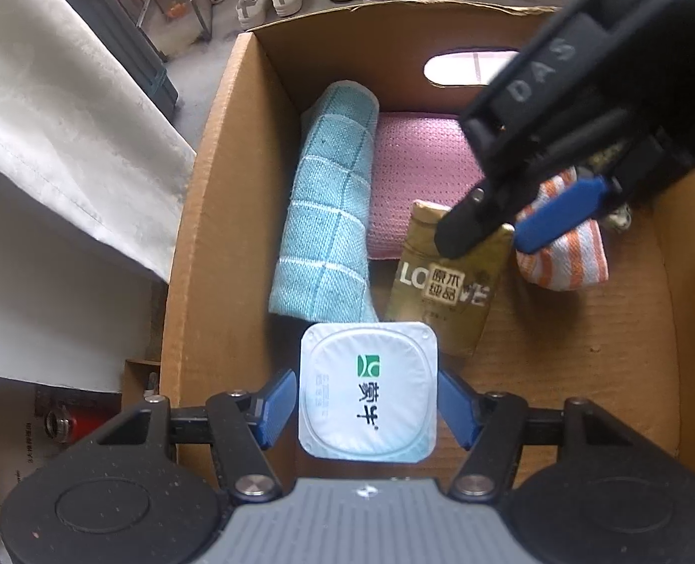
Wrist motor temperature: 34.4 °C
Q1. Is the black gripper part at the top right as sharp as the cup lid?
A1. No, it's blurrier.

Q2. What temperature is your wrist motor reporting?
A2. My wrist motor is reporting 34.4 °C.

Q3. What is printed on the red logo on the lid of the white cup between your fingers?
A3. The logo is green, not red.

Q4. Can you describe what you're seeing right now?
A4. A black gripper with blue pads holds a white sealed cup over an open cardboard box containing rolled and folded cloths and a gold-brown packet, with part of another gripper at the top right.

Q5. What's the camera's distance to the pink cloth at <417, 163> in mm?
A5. 219

